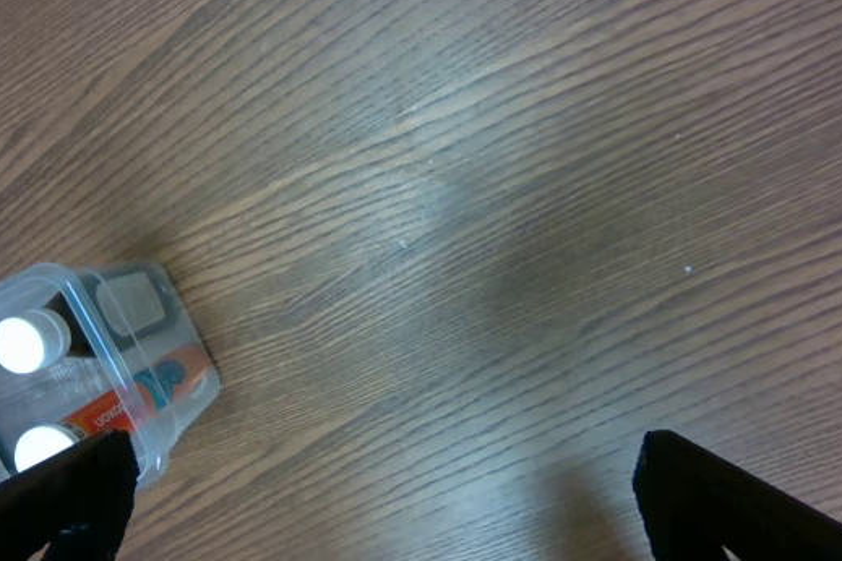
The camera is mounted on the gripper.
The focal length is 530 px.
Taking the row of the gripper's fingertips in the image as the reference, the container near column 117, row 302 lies above it.
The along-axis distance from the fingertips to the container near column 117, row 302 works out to 8.3 in.
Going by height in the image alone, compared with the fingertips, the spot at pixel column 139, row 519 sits lower.
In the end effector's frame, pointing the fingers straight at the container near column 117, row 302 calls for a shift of 6.3 in left and 3.2 in down.
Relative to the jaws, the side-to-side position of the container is 6.3 in left.
